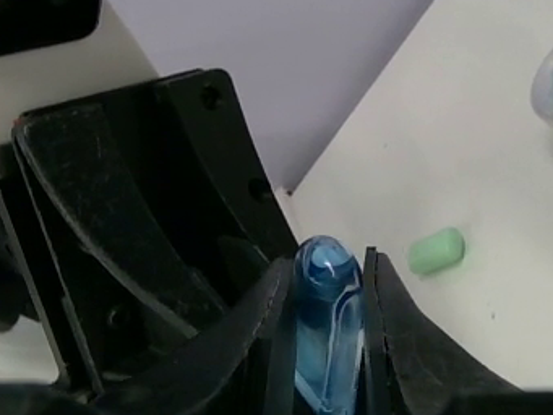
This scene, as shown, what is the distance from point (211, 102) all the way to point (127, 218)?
47 millimetres

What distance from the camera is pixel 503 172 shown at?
0.415 m

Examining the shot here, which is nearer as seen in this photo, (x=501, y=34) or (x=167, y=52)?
(x=501, y=34)

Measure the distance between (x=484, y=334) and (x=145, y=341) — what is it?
0.775 ft

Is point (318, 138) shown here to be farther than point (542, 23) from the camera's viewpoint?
Yes

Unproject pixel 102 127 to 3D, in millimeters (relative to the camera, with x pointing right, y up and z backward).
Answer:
(-47, 22, -183)

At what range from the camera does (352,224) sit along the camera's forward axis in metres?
0.562

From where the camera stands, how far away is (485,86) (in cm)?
47.3

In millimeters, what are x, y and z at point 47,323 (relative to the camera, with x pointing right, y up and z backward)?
(-68, -35, -203)

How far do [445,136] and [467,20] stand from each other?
122mm

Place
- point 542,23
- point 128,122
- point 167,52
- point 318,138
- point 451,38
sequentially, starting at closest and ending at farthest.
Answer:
1. point 128,122
2. point 542,23
3. point 451,38
4. point 167,52
5. point 318,138

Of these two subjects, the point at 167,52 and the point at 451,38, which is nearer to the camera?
the point at 451,38

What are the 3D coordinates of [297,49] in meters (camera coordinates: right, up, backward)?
(0.022, 0.162, -0.656)

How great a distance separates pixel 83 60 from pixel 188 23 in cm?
44.8

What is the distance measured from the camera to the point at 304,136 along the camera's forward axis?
708mm

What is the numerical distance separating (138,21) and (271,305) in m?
0.561

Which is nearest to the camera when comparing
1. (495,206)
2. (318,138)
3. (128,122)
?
(128,122)

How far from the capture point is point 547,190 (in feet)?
1.218

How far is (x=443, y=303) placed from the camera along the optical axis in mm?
413

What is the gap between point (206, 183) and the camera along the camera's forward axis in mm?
192

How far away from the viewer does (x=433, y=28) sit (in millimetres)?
587

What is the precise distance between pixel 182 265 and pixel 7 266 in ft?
0.510

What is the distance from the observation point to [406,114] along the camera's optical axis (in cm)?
56.2
